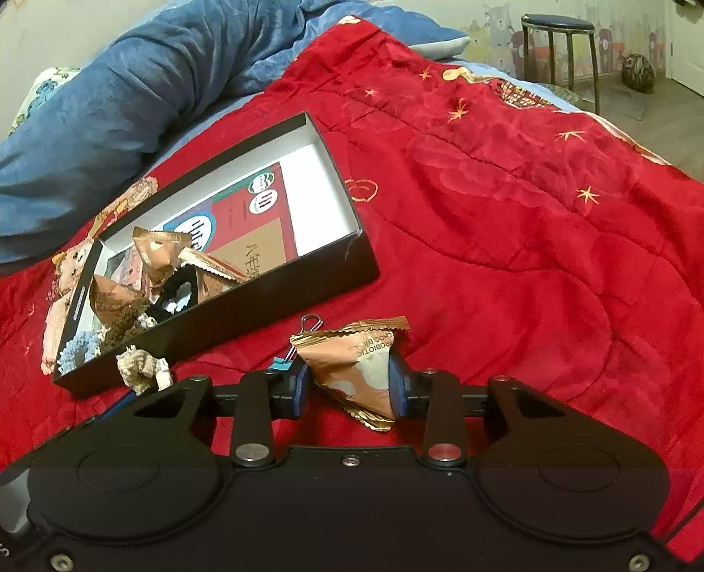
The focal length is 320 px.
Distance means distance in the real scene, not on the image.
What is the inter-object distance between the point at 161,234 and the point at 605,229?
0.361 m

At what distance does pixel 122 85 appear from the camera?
432 millimetres

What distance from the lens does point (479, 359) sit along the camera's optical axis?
0.508 ft

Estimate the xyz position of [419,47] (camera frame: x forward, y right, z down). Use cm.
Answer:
(46.9, 12.3, -40.6)

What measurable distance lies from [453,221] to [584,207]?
0.100 metres

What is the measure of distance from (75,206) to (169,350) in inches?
21.25

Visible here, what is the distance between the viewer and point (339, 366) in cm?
12.6

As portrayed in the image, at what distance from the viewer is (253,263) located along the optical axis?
0.820 ft

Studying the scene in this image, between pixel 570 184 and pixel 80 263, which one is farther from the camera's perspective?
pixel 80 263

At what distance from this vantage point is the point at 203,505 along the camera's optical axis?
0.129 feet

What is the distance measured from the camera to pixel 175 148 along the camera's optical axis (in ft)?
1.918

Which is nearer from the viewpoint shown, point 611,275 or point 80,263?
point 611,275

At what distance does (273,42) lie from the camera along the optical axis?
602 mm

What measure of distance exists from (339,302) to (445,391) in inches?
5.10

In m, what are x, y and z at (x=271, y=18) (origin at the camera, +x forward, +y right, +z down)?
(0.565, -0.180, -0.593)

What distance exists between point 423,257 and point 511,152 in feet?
0.430

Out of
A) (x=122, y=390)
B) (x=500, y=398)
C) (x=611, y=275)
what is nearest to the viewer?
(x=500, y=398)

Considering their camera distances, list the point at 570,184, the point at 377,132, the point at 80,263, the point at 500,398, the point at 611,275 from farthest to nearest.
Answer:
the point at 80,263 > the point at 377,132 > the point at 570,184 > the point at 611,275 > the point at 500,398

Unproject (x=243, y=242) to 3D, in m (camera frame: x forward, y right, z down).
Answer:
(0.272, -0.092, -0.030)

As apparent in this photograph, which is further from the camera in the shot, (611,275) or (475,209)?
(475,209)

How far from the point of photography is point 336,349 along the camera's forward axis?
125mm

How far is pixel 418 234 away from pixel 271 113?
1.235ft

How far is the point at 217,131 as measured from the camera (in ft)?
1.628
